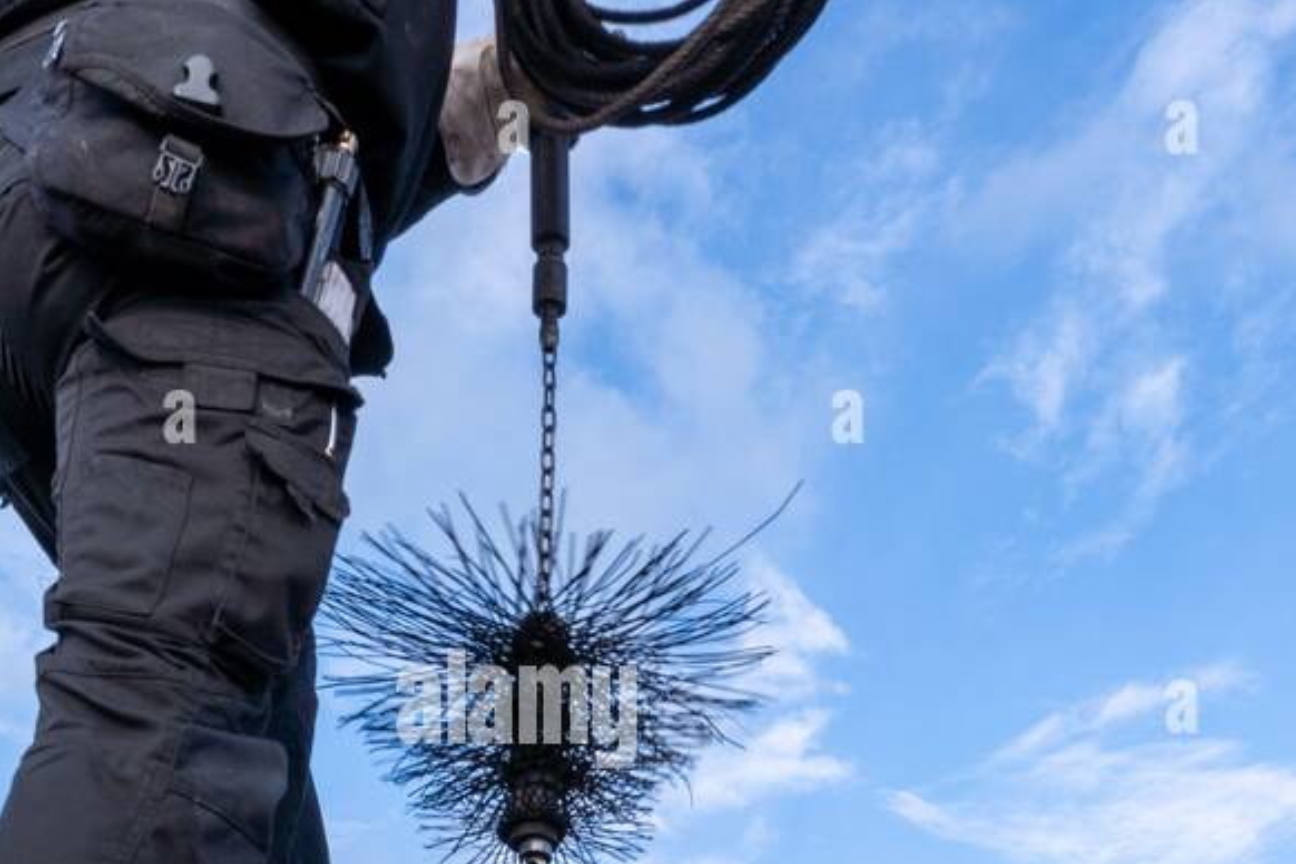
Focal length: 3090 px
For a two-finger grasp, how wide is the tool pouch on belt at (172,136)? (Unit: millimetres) 210 mm
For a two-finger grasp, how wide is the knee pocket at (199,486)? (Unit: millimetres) 177 mm
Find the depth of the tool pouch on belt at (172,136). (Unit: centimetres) 187.2 cm
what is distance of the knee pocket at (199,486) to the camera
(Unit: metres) 1.888 m
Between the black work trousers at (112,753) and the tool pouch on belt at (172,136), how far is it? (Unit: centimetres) 37.7 cm
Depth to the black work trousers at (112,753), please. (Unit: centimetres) 183.8 cm
